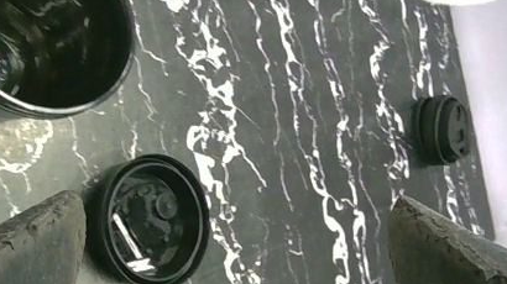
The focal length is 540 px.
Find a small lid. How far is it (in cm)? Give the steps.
Pixel: (149, 216)
Endpoints: (123, 165), (181, 282)
Apparent span = √((181 − 123)² + (282 − 165)²) = 131 px
True span ≈ 9.1 cm
Depth = focal length × true span ÷ apparent span = 540 × 9.1 ÷ 131 = 37.5 cm
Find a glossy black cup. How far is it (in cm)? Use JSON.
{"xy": [24, 56], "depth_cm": 31.0}
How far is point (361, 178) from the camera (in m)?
0.568
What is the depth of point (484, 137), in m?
0.815
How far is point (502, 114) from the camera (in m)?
0.805
